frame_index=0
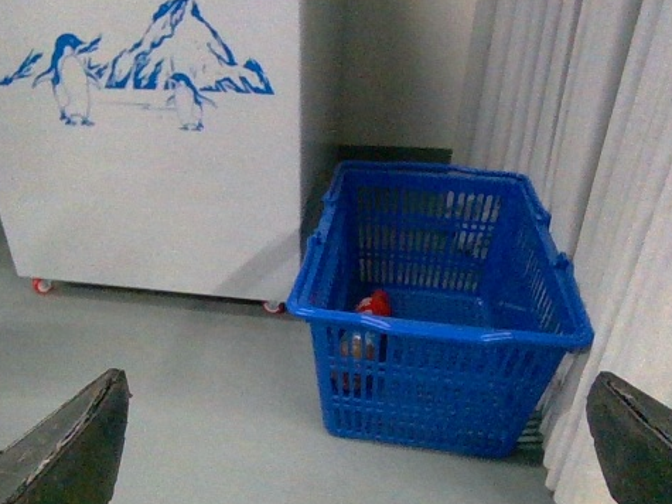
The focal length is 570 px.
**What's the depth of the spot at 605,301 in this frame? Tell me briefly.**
Somewhere near 60.0 centimeters.

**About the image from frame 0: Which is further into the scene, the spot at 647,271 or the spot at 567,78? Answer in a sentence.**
The spot at 567,78 is further away.

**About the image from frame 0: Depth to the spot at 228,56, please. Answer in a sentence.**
Its depth is about 77.6 centimeters.

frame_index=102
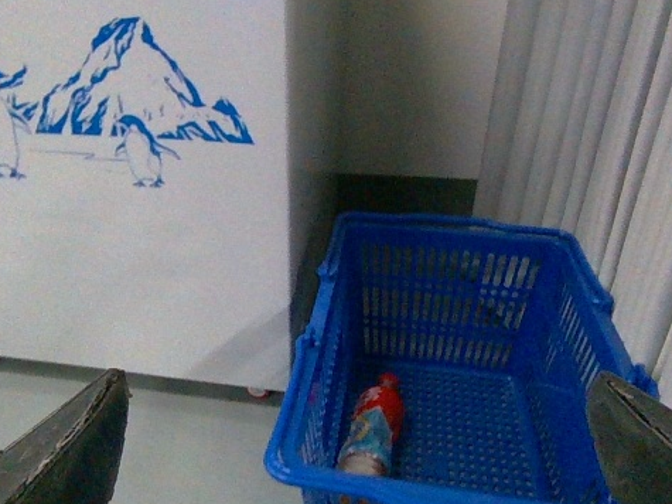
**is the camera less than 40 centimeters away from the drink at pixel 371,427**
Nope

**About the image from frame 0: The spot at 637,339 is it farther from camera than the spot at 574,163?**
Nope

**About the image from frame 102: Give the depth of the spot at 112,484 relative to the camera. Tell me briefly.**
Roughly 9.0 centimeters.

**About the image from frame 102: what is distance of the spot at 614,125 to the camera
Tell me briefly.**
Depth: 62.3 centimeters.

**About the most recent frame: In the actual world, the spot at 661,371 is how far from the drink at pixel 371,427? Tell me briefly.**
Somewhere around 32.0 centimeters.

